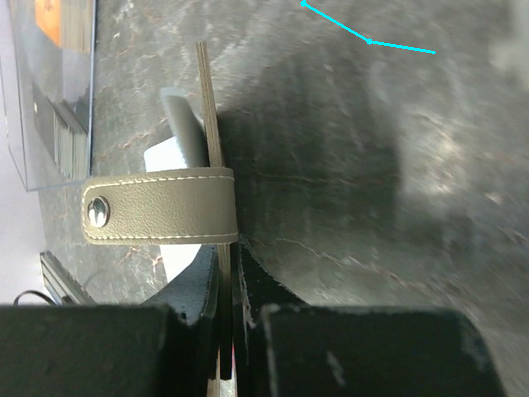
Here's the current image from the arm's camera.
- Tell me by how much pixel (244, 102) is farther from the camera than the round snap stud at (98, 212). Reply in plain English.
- That's about 6.9cm.
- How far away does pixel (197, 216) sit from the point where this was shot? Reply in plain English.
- About 9.8cm.
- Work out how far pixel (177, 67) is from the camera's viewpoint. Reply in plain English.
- Its depth is about 21.0cm.
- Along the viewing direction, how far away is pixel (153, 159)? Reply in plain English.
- About 24.9cm.
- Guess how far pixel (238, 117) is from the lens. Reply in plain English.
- Approximately 17.7cm.
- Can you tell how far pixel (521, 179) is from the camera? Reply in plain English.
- Approximately 9.9cm.
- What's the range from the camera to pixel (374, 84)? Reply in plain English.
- The camera is 12.4cm from pixel (374, 84).
